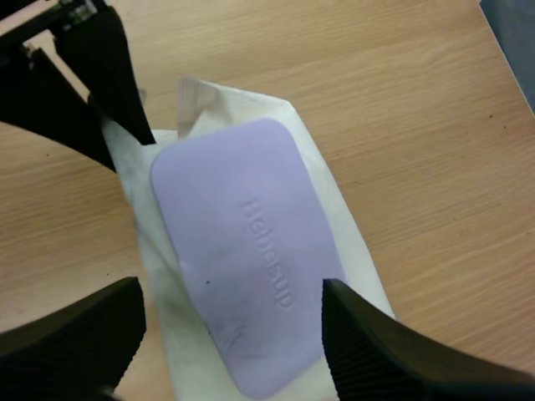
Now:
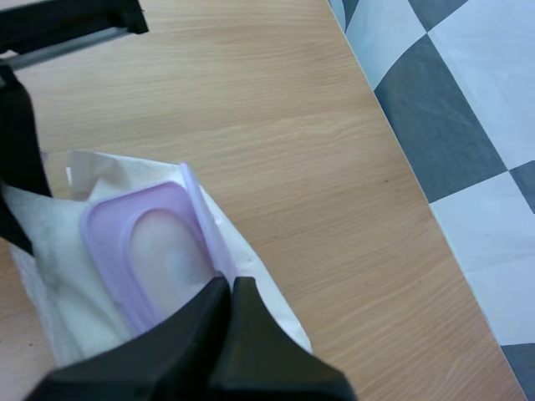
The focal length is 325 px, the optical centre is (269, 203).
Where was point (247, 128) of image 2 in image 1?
[324, 63]
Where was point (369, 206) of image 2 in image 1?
[468, 147]
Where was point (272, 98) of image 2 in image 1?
[352, 27]
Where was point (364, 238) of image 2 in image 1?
[460, 183]
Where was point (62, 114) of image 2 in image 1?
[140, 63]
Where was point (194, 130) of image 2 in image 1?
[268, 70]
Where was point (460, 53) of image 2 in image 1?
out of view
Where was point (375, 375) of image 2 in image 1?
[468, 331]
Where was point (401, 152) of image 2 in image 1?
[513, 80]
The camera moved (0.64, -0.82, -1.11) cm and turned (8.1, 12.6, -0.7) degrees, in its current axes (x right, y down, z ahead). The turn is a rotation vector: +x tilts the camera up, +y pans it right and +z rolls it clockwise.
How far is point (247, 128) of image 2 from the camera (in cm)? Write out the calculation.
In image 1: (324, 63)
Lens distortion: small
Without the rotation = (324, 63) rotated by (-8.1, -12.6, 0.7) degrees = (252, 116)
Shift in y = 116 - 128 = -12 px
Pixels from centre = 116 - 203 = -87 px
Depth = (focal length × move down - pixels from centre × move ahead) / shift = (325 × (-0.82) - (-87) × (-1.11)) / (-12) = (-266.5 - 96.57) / (-12) = -363.07 / (-12) = 30.3 cm
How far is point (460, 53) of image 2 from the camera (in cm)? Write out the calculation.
In image 1: out of view, so can't triangulate
Estimated depth ≈ 30.4 cm
